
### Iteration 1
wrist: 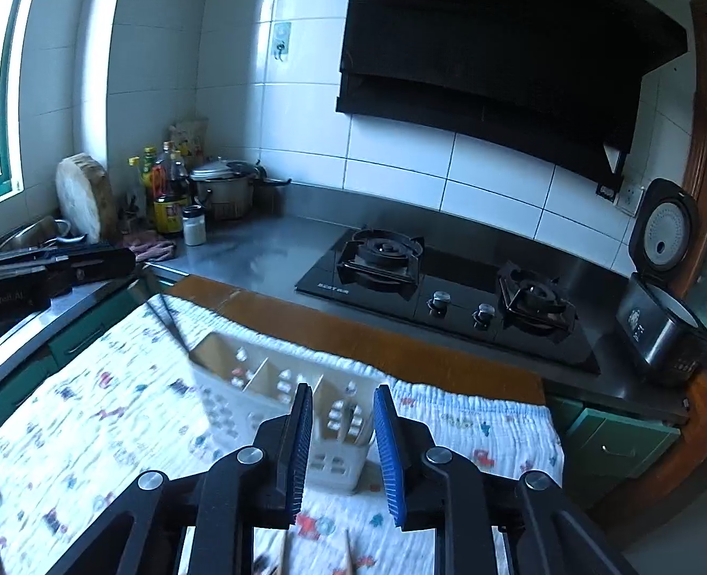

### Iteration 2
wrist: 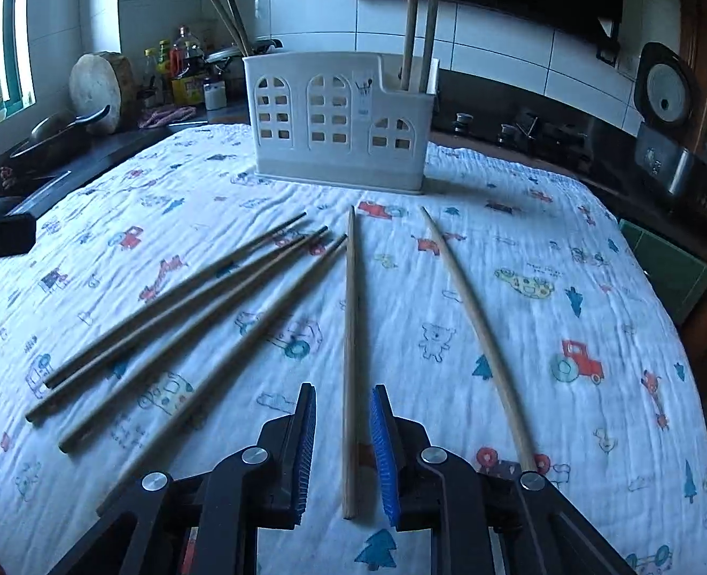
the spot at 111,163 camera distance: 58.9 centimeters.
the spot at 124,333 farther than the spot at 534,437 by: 3.7 centimeters.
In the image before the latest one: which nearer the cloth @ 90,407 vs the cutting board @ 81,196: The cloth.
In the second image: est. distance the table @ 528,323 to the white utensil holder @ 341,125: 24.0 centimeters.
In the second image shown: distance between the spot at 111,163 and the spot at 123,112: 23.8 centimeters.
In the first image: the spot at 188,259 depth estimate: 78.7 centimeters.
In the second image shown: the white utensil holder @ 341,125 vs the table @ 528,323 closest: The table.
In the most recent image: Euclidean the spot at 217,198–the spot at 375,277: 19.3 centimeters.
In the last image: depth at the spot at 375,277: 22.0 centimeters.
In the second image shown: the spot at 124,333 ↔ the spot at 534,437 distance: 24.6 centimeters.
